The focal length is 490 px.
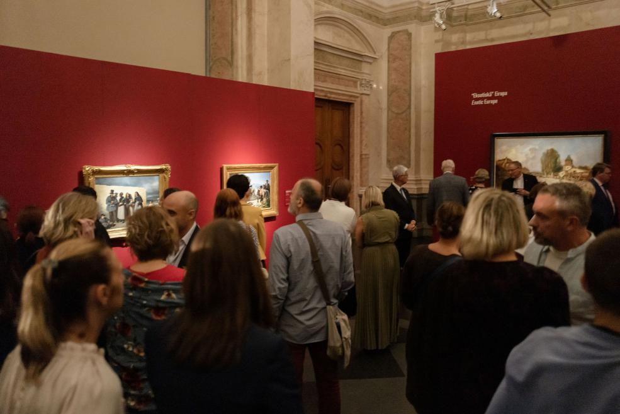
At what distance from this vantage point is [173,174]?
6.02 meters

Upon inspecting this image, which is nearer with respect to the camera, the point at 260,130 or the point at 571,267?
the point at 571,267

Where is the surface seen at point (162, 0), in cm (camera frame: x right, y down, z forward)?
(-244, -341, 806)

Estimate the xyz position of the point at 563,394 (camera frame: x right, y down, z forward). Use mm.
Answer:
(711, 524, 1369)

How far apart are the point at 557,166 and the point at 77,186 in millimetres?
8258

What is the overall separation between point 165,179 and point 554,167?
7219 millimetres

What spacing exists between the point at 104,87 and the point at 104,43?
2.61m

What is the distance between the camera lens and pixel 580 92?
29.6 ft

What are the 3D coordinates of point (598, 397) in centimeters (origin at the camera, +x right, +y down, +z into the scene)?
(78, 52, 133)

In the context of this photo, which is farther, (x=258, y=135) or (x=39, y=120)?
(x=258, y=135)

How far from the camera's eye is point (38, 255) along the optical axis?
284cm

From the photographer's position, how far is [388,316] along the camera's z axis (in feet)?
17.7

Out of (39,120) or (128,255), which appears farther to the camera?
(128,255)

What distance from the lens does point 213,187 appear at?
6.54 meters

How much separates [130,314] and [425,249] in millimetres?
1684

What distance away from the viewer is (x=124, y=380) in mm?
2314

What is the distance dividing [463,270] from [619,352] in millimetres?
906

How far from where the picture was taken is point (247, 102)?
6.90 meters

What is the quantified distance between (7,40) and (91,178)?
108 inches

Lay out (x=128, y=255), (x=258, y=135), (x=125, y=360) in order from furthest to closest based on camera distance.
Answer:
(x=258, y=135), (x=128, y=255), (x=125, y=360)

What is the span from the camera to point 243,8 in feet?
28.0

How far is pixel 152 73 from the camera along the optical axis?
222 inches

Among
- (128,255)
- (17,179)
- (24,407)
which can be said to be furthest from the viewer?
(128,255)
